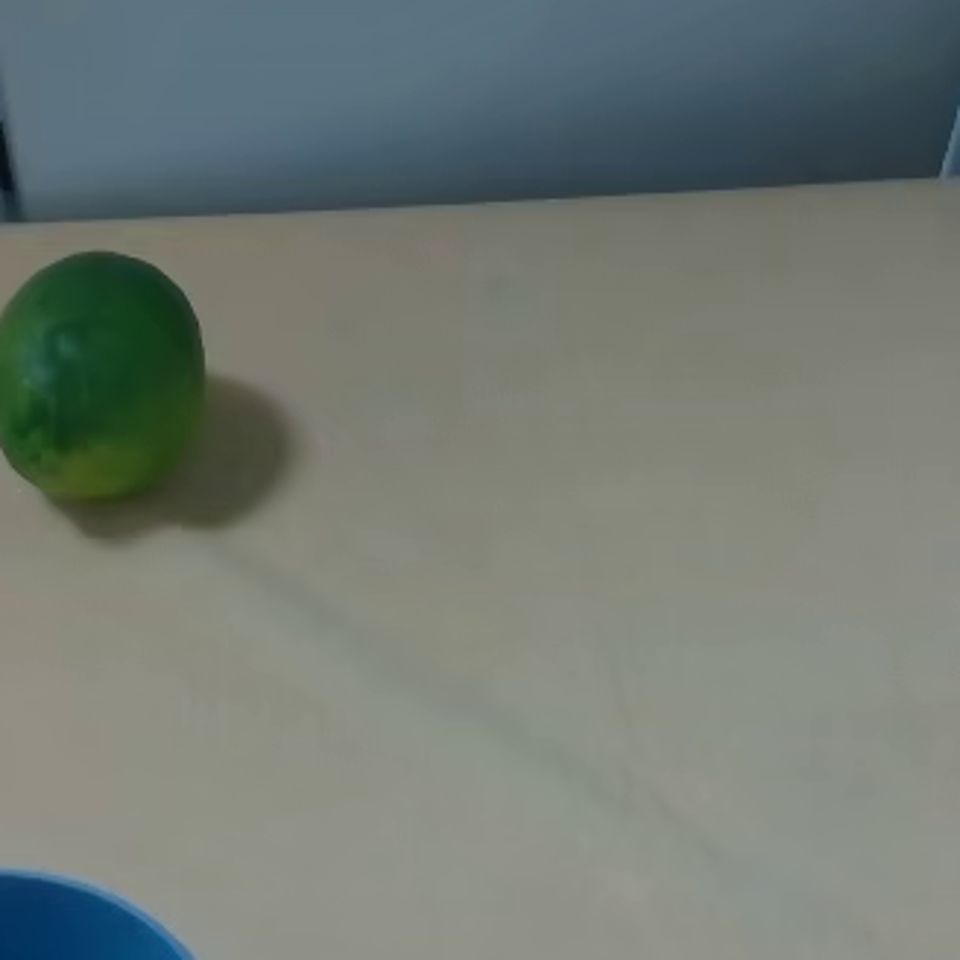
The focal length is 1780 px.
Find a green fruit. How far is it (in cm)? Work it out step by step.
Pixel: (95, 376)
Edge pixels: (95, 253), (95, 501)
Size in pixels = 501 - 253 = 248 px
Actual size ~ 7.3 cm
Depth = focal length * actual size / size in pixels = 1780 * 7.3 / 248 = 52.4 cm
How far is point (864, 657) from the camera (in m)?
0.537
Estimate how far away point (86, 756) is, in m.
0.483
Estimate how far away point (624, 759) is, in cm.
50.0
